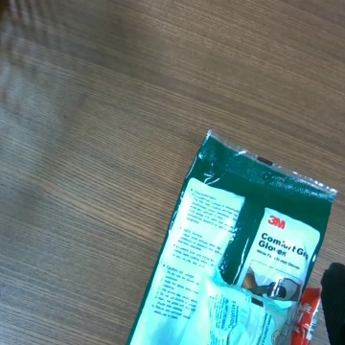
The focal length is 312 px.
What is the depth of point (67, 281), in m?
0.261
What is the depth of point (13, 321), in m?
0.252
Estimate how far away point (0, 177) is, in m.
0.270
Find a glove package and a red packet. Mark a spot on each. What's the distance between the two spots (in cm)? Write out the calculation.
Glove package: at (208, 220), depth ≈ 26.5 cm
Red packet: at (306, 316), depth ≈ 25.0 cm
Offset in the image plane ≈ 10.8 cm
Depth offset = 26.5 − 25.0 = 1.5 cm
Distance = √(offset in the image plane² + depth offset²) = √(10.8² + 1.5²) = 10.9 cm
